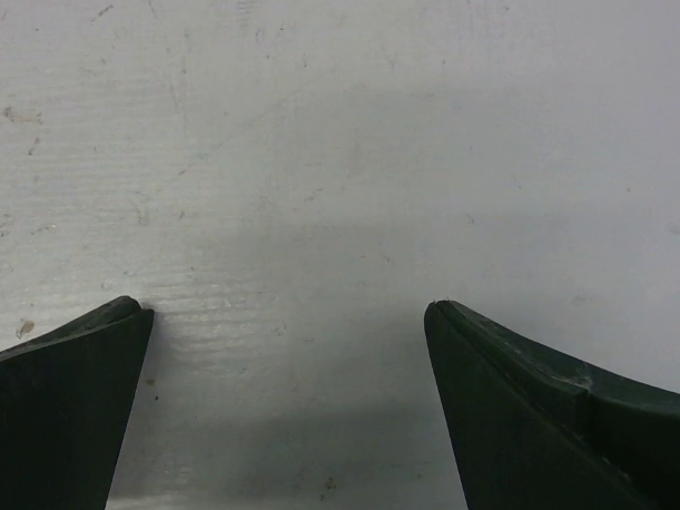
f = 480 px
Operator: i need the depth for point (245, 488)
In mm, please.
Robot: About 145 millimetres from the camera.
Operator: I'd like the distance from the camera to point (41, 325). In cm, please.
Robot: Roughly 14.5 centimetres from the viewpoint.
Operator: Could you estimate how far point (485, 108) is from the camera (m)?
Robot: 0.182 metres.
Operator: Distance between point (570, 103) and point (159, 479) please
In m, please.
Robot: About 0.193 metres apart.
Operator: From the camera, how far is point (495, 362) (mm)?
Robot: The camera is 104 millimetres from point (495, 362).
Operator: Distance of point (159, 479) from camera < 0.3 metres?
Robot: yes
